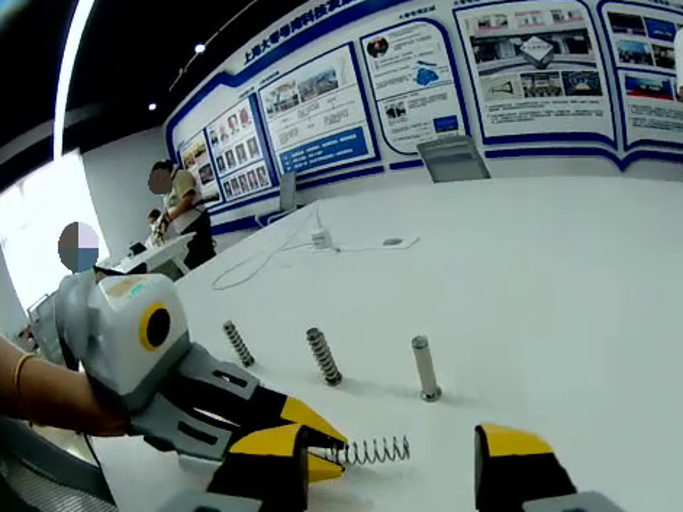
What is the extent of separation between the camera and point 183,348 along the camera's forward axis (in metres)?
0.187

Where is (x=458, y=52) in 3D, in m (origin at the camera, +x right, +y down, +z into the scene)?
(0.739, -1.456, 1.680)

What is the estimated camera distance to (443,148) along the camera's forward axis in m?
1.490

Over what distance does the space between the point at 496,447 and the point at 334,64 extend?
2757 millimetres

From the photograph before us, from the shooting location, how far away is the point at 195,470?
19.9 cm

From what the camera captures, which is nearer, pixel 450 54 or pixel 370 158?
pixel 450 54

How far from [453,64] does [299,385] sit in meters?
2.230

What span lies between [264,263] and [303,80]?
2.390 m

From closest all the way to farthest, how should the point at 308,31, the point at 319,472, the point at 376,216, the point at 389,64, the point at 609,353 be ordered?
1. the point at 319,472
2. the point at 609,353
3. the point at 376,216
4. the point at 389,64
5. the point at 308,31

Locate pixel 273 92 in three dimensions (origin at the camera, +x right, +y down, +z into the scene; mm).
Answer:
(-738, -1641, 2708)

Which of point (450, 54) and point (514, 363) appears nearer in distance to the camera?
point (514, 363)

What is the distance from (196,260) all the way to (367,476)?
112.04 inches

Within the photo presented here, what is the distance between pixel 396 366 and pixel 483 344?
84 mm

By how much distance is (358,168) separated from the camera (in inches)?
101.68

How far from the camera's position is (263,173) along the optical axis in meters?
3.265

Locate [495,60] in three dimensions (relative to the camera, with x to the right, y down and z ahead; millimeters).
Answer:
(955, -1372, 1565)

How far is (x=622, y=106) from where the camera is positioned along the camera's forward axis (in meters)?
1.159

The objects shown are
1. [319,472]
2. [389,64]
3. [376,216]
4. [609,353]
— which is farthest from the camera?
[389,64]

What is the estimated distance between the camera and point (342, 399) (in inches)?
9.63

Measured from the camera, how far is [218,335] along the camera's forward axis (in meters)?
0.438

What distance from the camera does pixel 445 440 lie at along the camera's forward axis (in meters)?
0.172

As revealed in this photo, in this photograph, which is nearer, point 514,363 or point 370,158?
point 514,363

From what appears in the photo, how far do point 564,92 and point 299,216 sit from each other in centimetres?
184.2
